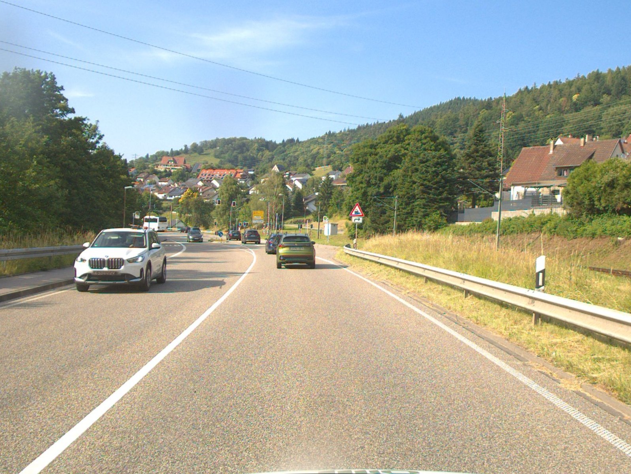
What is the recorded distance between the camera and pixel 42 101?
5186 cm

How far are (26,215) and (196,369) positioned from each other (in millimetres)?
25138

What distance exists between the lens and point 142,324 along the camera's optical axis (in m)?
10.8

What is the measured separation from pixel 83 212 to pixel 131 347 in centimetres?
4532

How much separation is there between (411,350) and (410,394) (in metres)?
2.36

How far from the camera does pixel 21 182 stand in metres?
30.2

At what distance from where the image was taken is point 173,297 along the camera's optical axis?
15.5 meters

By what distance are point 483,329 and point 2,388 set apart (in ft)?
22.7

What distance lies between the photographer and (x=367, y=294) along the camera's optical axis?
1629 centimetres

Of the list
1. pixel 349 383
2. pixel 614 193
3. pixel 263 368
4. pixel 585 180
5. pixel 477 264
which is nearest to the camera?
pixel 349 383

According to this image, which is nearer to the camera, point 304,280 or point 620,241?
point 304,280

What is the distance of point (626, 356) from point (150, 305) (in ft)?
32.3

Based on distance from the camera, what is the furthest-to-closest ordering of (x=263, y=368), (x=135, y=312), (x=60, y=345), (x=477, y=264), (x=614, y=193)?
(x=614, y=193) → (x=477, y=264) → (x=135, y=312) → (x=60, y=345) → (x=263, y=368)

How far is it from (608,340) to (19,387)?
6605 mm

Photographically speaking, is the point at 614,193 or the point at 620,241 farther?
the point at 614,193

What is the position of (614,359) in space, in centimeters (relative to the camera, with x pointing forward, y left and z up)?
(686, -326, -127)

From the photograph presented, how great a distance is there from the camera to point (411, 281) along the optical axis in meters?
17.8

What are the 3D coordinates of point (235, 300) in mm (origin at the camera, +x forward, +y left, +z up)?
(14764, 1842, -1382)

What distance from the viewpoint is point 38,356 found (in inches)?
318

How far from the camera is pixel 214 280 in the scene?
2098cm

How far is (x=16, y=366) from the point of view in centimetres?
745

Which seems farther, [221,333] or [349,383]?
[221,333]

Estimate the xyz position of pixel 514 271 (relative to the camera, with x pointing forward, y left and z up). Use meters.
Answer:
(16.10, -5.09, -0.84)
